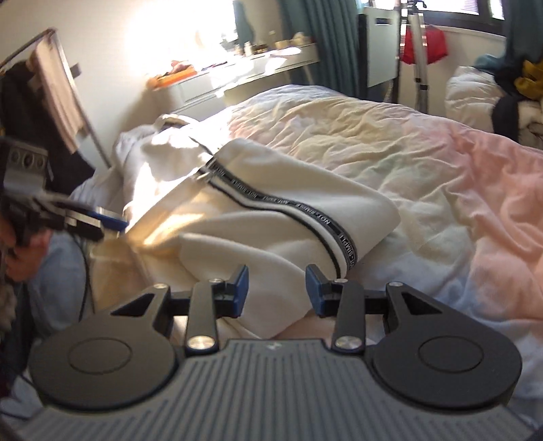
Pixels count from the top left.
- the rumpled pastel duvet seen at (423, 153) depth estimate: 35.0 centimeters
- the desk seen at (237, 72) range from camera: 140.1 centimeters
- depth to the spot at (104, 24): 108.7 centimeters
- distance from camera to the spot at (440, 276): 20.9 centimeters
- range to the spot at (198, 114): 138.0 centimeters
